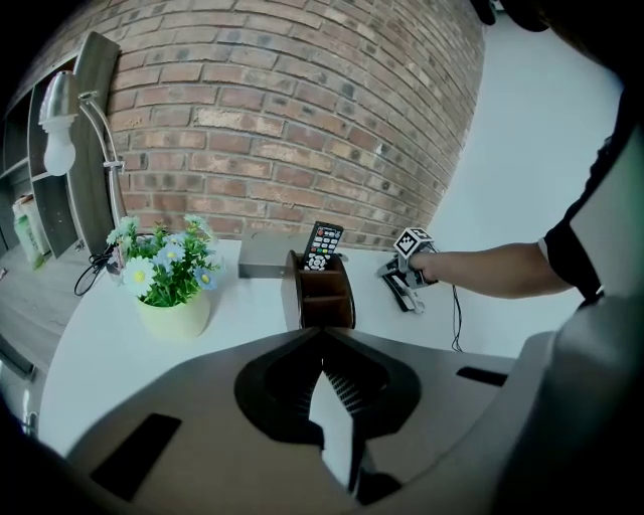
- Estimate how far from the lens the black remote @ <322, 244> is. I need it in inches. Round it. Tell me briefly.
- Depth: 10in.
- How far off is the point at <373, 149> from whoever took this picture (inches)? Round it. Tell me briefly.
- 17in, roughly.
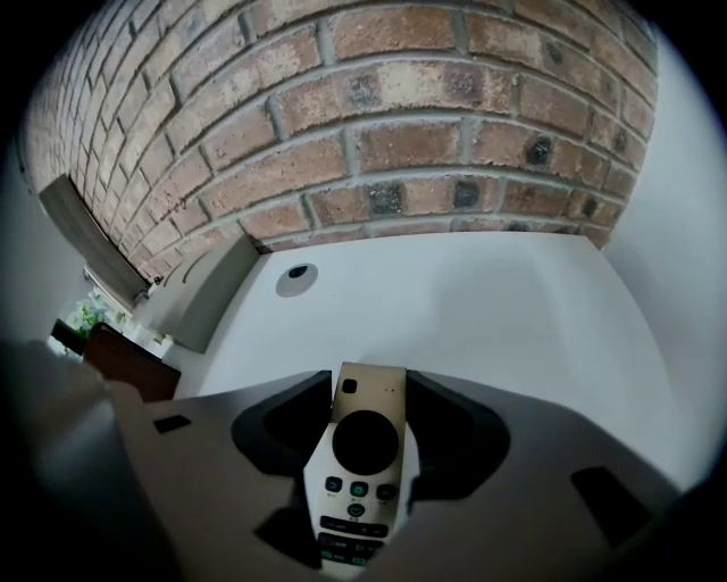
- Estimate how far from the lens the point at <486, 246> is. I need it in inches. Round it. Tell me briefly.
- Depth: 7in.
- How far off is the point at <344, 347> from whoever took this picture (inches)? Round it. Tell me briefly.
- 6in, roughly.
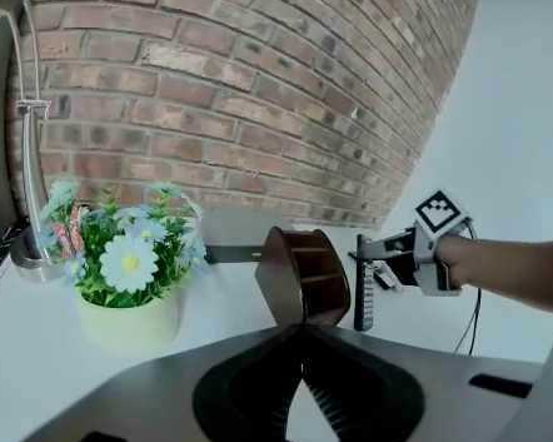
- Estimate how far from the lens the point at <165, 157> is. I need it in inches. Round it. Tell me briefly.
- Depth: 15in.
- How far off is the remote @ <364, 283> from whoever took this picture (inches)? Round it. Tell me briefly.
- 12in, roughly.
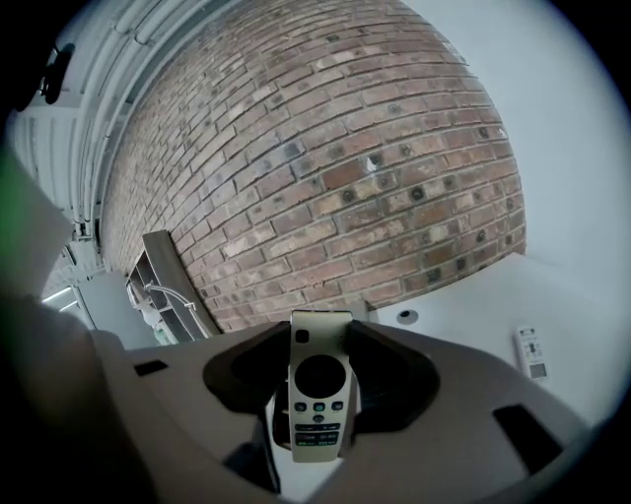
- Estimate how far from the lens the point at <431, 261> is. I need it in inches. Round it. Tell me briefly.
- Depth: 15in.
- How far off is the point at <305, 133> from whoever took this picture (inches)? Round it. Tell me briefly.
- 13in, roughly.
